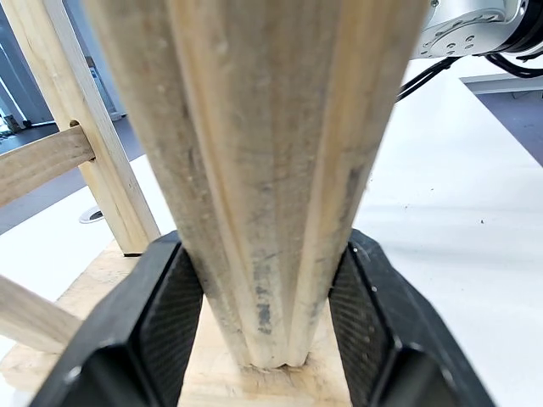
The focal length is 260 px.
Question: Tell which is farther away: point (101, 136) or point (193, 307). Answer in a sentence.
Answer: Point (101, 136) is further.

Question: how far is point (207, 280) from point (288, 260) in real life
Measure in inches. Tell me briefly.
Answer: Somewhere around 1.0 in.

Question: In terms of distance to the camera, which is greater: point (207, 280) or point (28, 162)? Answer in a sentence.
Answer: Point (28, 162) is further.

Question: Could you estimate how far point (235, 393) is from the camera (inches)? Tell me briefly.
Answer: About 4.7 in.

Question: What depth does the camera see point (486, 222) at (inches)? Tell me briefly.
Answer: Looks like 8.7 in.

